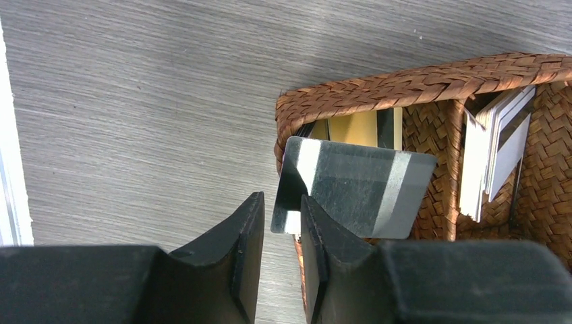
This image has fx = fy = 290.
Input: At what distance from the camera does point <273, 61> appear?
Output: 20.6 cm
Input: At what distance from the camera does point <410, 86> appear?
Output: 16.6 cm
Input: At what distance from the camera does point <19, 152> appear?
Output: 23.1 cm
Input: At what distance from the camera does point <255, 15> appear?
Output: 19.4 cm
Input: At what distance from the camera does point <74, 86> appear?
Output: 21.1 cm
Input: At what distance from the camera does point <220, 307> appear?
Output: 5.9 cm
